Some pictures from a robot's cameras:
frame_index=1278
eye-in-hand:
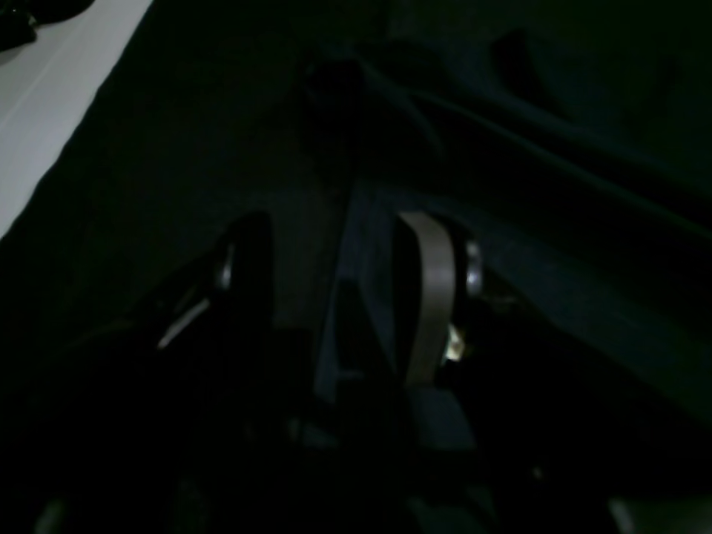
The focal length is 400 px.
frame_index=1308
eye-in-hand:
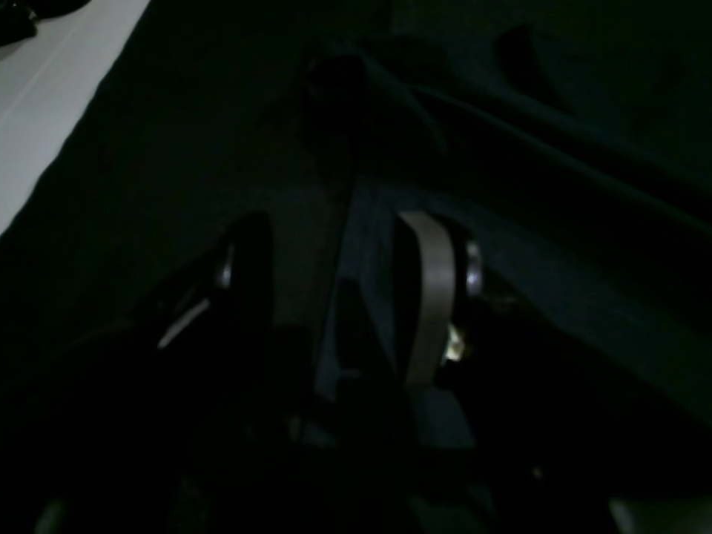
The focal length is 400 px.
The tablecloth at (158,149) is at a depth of 228mm.
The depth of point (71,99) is 263mm.
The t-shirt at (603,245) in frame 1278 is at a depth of 199mm.
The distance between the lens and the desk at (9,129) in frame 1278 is 258mm.
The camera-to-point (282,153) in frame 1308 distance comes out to 222mm.
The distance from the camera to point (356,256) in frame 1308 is 184mm.
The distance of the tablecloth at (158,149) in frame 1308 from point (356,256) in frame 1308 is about 137mm.
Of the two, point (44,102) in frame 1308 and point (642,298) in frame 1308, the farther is point (44,102) in frame 1308.
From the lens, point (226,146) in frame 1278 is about 230mm away.
